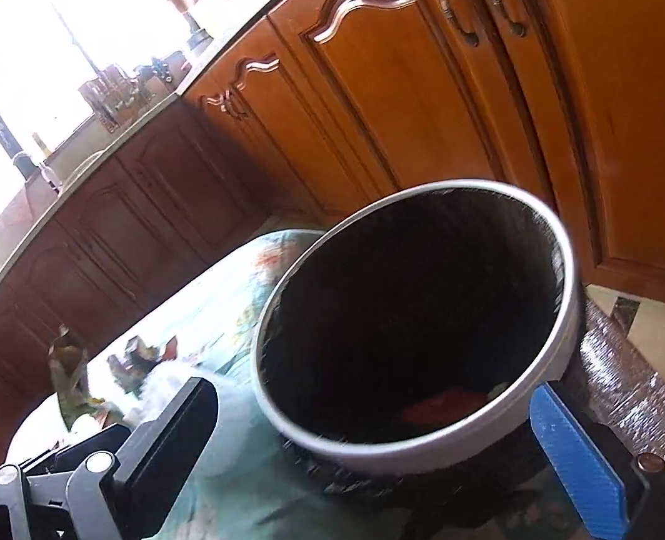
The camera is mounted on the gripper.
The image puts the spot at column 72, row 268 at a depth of 139 cm.
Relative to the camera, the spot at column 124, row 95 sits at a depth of 163 cm.
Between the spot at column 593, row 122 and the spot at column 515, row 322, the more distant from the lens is the spot at column 593, row 122.
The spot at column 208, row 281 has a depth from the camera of 48 cm.
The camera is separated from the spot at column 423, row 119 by 66 cm.
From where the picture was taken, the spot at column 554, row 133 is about 48 cm away.
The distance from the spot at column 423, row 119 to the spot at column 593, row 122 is 32 cm.
